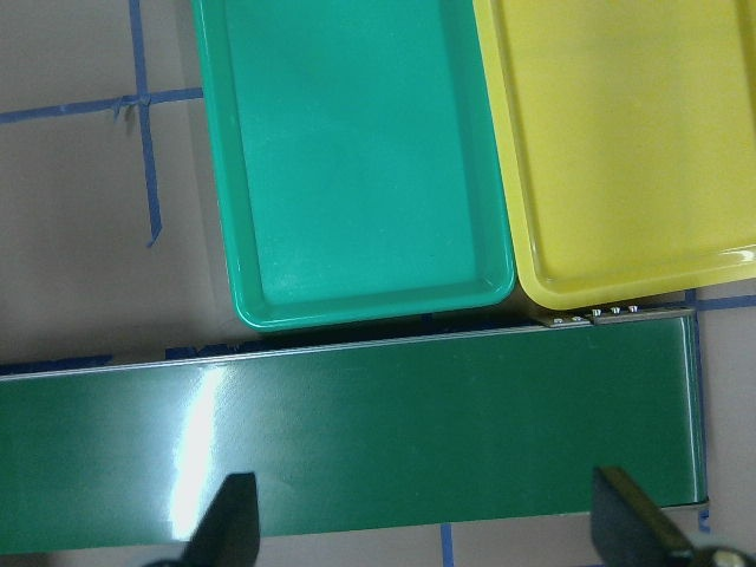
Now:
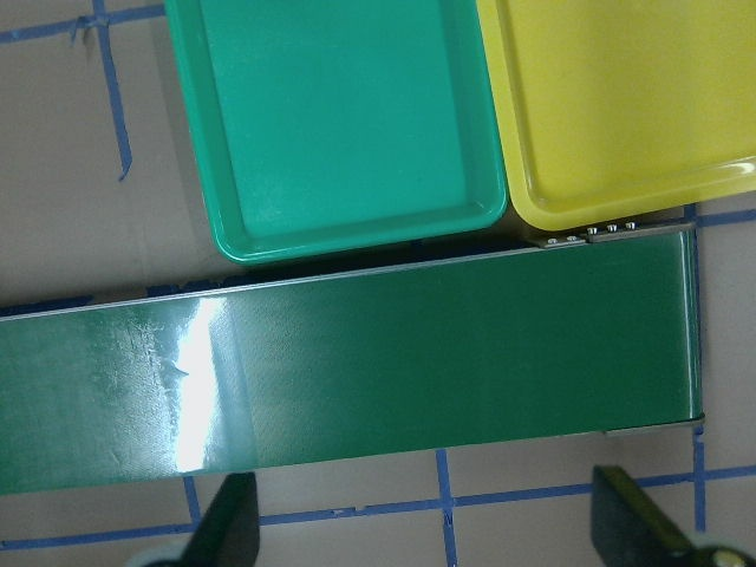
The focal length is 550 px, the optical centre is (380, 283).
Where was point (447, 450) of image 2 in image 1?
[451, 526]
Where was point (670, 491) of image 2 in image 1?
out of view
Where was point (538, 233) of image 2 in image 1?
[544, 312]
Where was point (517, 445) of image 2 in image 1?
[522, 523]
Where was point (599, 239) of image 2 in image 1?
[603, 320]
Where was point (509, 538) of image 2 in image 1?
out of view
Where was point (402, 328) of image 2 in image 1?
[410, 400]
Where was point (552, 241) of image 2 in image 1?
[558, 321]
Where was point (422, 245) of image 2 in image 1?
[432, 318]
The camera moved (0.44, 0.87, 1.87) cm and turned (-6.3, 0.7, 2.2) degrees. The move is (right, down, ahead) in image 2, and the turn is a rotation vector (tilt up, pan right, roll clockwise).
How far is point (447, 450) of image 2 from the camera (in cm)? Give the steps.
In image 1: (451, 526)
Lens distortion: small
Corrected for the turn = (451, 526) rotated by (6.3, -0.7, -2.2) degrees = (449, 454)
Shift in y = 454 - 450 = 4 px, too small to triangulate
Depth by eye ≈ 51.7 cm
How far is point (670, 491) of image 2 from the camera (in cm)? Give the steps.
In image 1: out of view, so can't triangulate
Depth by eye ≈ 51.7 cm
